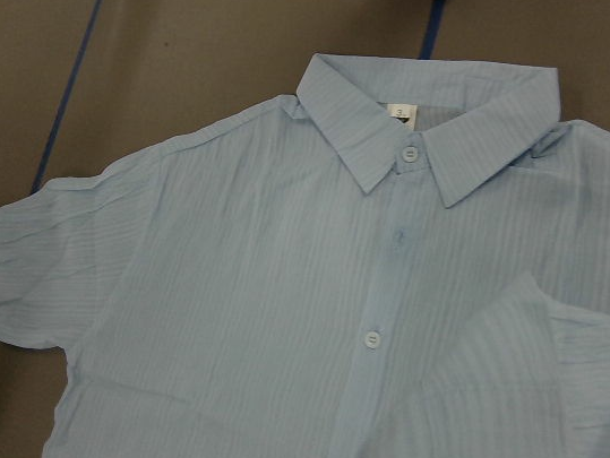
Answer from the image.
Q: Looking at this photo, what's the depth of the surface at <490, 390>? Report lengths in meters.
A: 0.218 m
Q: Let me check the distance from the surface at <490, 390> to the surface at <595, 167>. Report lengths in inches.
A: 8.5 in
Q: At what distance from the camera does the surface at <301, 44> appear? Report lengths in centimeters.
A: 48.3 cm
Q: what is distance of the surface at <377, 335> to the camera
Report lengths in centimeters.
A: 39.5 cm
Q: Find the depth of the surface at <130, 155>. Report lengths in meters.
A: 0.538 m
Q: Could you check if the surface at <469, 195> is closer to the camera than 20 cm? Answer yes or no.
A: No
